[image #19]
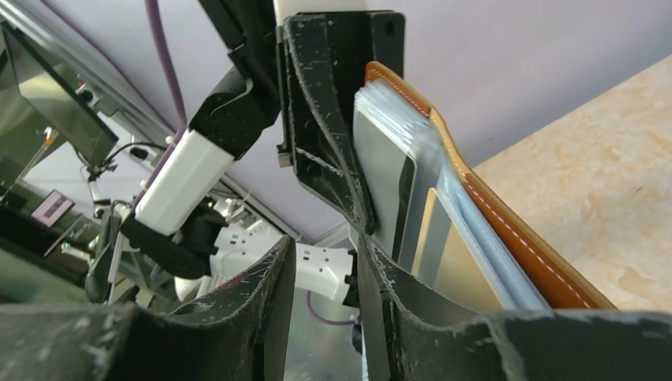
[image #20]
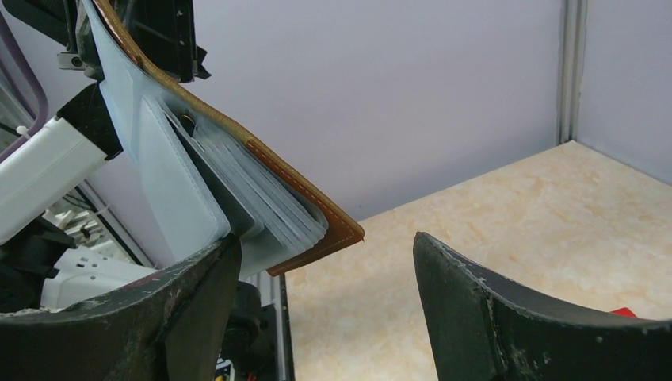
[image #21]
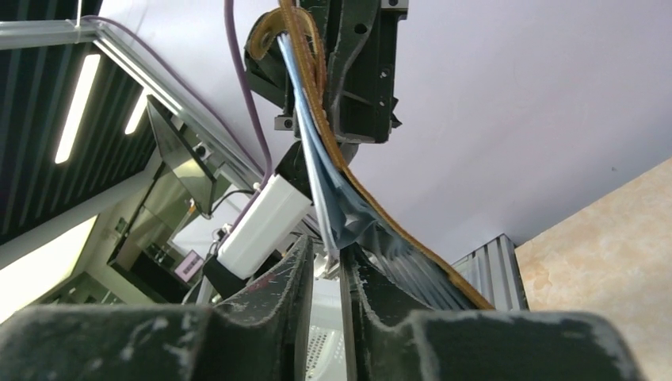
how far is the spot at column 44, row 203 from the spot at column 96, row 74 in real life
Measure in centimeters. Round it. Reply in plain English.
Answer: ~159 centimeters
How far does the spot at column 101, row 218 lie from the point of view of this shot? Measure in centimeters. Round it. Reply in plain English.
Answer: I'd estimate 436 centimeters.
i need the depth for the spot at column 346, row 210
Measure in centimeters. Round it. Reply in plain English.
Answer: 13 centimeters from the camera.
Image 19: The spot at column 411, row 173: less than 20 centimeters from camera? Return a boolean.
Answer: true
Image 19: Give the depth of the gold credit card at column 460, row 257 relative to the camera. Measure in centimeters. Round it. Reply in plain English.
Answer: It's 12 centimeters away.
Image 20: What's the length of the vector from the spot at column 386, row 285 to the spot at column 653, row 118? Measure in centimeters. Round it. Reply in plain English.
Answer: That's roughly 55 centimeters.
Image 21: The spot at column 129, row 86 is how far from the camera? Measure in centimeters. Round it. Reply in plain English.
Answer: That's 330 centimeters.
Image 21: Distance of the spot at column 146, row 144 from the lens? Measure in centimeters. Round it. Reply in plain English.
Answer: Around 431 centimeters.
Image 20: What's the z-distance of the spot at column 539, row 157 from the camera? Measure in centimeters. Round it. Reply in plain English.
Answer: Roughly 76 centimeters.
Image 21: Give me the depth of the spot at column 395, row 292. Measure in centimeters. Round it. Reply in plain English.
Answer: 8 centimeters or so.
